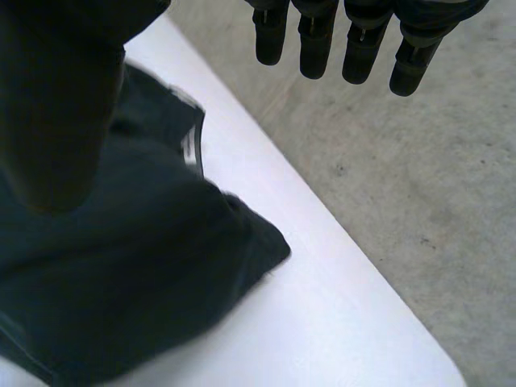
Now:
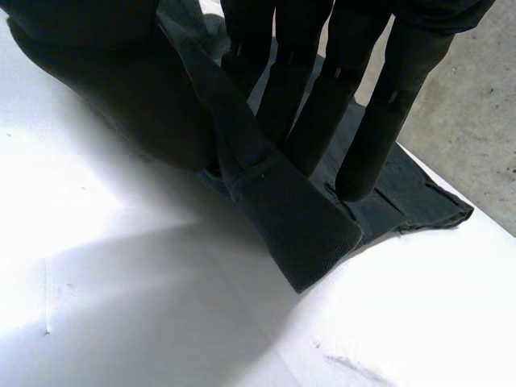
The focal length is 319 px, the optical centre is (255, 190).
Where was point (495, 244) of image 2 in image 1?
[317, 225]
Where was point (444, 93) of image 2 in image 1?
[301, 97]
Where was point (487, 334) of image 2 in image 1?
[278, 290]
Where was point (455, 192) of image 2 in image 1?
[301, 181]
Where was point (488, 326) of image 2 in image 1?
[281, 285]
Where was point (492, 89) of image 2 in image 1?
[332, 100]
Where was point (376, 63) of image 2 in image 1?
[255, 62]
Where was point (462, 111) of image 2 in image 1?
[312, 115]
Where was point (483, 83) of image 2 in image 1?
[327, 94]
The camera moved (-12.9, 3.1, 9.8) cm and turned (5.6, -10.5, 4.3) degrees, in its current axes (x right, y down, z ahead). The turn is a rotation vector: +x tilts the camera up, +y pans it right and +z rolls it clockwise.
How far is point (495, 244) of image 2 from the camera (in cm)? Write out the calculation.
In image 1: (317, 225)
Lens distortion: small
Without the rotation = (317, 225) rotated by (-5.6, 10.5, -4.3) degrees = (386, 253)
Shift in x = 386 - 495 = -109 px
Pixels from centre = 386 - 255 = 131 px
Depth = (focal length * move right - pixels from centre * move ahead) / shift = (319 * (-12.9) - 131 * 9.8) / (-109) = (-4115.1 - 1283.8) / (-109) = -5398.9 / (-109) = 49.5 cm
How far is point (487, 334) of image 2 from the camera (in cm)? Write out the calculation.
In image 1: (278, 290)
Lens distortion: small
Without the rotation = (278, 290) rotated by (-5.6, 10.5, -4.3) degrees = (350, 325)
Shift in x = 350 - 487 = -137 px
Pixels from centre = 350 - 255 = 95 px
Depth = (focal length * move right - pixels from centre * move ahead) / shift = (319 * (-12.9) - 95 * 9.8) / (-137) = (-4115.1 - 931) / (-137) = -5046.1 / (-137) = 36.8 cm
